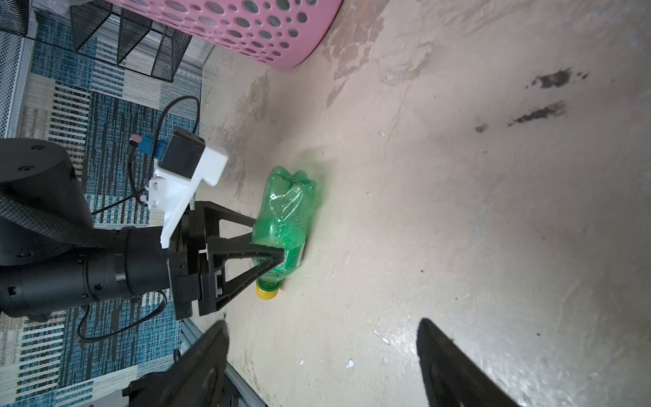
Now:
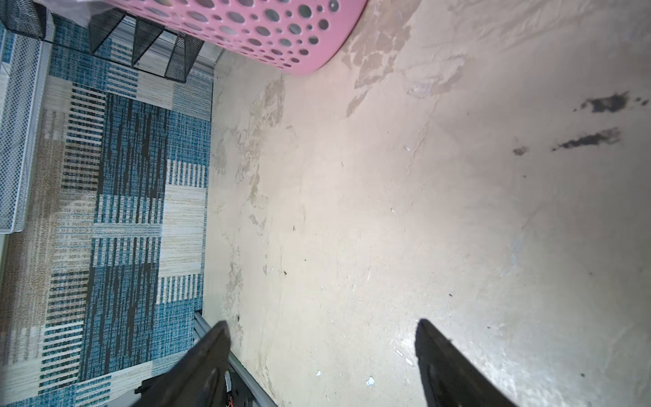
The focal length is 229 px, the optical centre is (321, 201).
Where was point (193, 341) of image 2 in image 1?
[180, 344]
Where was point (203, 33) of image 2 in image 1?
[183, 23]
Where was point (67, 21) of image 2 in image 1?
[51, 19]
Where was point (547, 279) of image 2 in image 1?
[506, 247]
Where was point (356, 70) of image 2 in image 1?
[335, 61]
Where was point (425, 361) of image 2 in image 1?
on the gripper
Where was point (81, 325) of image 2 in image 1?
[62, 328]
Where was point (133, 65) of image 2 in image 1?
[119, 64]
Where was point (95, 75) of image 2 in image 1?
[80, 73]
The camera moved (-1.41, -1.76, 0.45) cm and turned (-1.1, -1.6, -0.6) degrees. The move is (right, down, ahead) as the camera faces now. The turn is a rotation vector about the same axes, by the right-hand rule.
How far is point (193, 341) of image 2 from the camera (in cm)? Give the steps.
In image 1: (180, 344)
Lens distortion: small, but non-square pixels can throw off triangulation
Depth ≈ 69.8 cm
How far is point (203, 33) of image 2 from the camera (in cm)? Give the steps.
In image 1: (183, 23)
Lens distortion: small, but non-square pixels can throw off triangulation
Depth ≈ 22.7 cm
